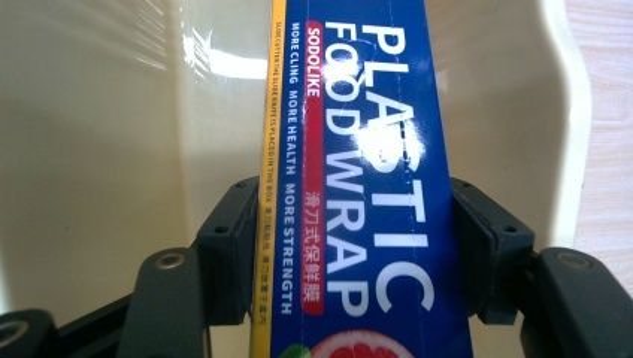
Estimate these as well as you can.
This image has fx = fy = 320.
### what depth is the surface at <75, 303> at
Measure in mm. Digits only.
105

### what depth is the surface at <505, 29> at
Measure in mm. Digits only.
122

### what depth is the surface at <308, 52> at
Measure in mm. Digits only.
102

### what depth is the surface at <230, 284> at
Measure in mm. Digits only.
73

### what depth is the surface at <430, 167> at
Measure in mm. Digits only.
90

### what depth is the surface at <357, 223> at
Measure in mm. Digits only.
84

